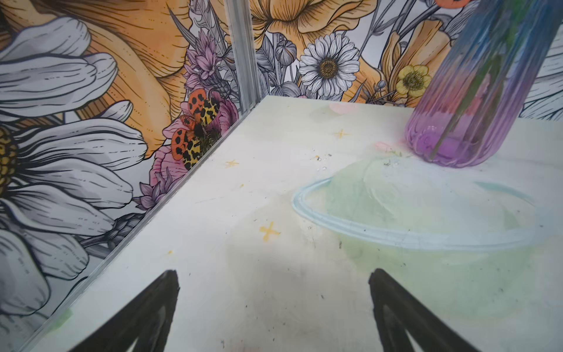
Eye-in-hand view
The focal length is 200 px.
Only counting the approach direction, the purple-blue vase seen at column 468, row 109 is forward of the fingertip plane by 177 mm.
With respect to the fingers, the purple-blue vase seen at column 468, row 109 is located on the right.
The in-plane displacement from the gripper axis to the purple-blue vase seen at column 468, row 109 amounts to 235 mm right and 42 mm up.
